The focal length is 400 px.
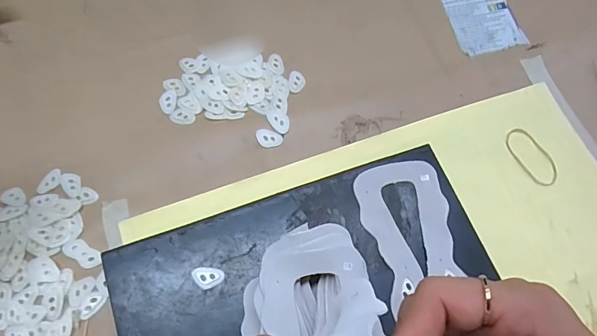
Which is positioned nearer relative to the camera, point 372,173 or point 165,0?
point 372,173

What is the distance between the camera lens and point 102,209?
1.203ft

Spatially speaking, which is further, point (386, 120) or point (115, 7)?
point (115, 7)

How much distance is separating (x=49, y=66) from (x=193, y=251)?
0.857 ft

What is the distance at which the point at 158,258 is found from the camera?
0.33 metres

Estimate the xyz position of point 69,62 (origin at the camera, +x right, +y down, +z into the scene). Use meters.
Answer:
(-0.241, -0.111, 0.423)

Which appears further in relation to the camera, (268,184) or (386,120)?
(386,120)

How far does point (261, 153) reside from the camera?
384mm

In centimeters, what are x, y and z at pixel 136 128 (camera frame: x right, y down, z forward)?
(-16.1, -3.9, 39.7)

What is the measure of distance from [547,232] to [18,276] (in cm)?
46.5

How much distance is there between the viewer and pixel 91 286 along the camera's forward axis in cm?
34.4

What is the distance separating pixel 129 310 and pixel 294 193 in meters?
0.16

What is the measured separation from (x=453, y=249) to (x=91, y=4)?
1.487 feet

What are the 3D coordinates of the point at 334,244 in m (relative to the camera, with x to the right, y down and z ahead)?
(0.026, 0.055, 0.292)

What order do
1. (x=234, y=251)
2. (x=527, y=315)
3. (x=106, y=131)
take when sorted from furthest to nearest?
(x=106, y=131)
(x=234, y=251)
(x=527, y=315)

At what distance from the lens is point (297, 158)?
1.261 feet

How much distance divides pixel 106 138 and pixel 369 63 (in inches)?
10.97

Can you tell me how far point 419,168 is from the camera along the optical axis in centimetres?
35.8

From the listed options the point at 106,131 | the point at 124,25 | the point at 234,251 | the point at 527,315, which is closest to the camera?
the point at 527,315

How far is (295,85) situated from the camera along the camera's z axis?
16.24 inches

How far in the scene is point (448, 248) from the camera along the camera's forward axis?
1.094 feet

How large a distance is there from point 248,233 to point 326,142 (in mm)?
120

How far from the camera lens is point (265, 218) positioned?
34.1 centimetres
